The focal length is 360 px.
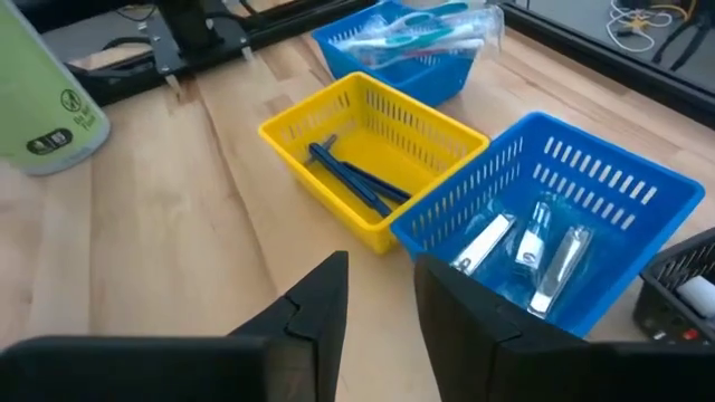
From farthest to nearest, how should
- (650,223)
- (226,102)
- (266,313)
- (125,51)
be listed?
(125,51) > (226,102) > (650,223) > (266,313)

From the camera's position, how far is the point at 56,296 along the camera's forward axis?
28.9 cm

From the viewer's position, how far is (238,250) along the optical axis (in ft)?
0.965

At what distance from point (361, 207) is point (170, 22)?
364mm

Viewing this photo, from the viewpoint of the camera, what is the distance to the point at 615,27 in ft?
6.286

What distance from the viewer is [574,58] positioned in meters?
0.396

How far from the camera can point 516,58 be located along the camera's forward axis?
41.4 cm

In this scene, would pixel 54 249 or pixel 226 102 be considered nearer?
pixel 54 249

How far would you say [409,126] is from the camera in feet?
1.020

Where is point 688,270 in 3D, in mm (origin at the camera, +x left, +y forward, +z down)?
(-196, 211, 40)

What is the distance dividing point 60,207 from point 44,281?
0.295 feet

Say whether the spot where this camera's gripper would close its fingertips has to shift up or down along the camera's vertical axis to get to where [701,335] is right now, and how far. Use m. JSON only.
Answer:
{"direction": "down", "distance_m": 0.045}

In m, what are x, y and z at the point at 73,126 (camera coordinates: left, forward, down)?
(0.296, 0.379, -0.080)

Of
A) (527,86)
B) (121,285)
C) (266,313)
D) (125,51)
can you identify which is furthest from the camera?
(125,51)

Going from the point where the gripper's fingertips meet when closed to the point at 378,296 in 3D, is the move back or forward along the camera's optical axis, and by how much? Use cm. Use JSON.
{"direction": "forward", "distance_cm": 14.5}

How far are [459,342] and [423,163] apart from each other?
0.256 meters

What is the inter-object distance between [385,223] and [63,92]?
370 millimetres

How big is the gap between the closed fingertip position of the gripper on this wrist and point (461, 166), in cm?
15.3

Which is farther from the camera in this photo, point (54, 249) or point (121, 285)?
point (54, 249)

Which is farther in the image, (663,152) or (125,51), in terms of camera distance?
(125,51)

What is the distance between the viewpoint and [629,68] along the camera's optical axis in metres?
0.349

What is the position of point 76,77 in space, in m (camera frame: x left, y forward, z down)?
(0.337, 0.435, -0.151)

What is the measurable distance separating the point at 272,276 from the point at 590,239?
23.3 cm

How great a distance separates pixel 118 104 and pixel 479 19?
0.444 meters

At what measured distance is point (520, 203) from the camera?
0.284m

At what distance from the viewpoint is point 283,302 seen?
0.071 m

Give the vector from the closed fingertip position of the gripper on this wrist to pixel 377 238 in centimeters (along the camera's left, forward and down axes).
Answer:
(-0.4, 12.5, 0.5)
